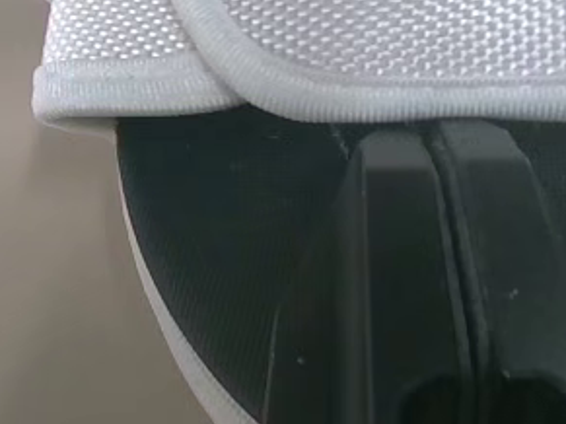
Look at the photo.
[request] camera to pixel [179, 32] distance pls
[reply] 0.100 meters.
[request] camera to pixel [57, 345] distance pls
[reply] 0.125 meters.
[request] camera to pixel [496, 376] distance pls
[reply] 0.056 meters.
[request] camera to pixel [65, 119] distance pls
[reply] 0.115 meters.
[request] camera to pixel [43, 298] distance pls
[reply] 0.130 meters.
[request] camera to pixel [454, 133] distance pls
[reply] 0.088 meters.
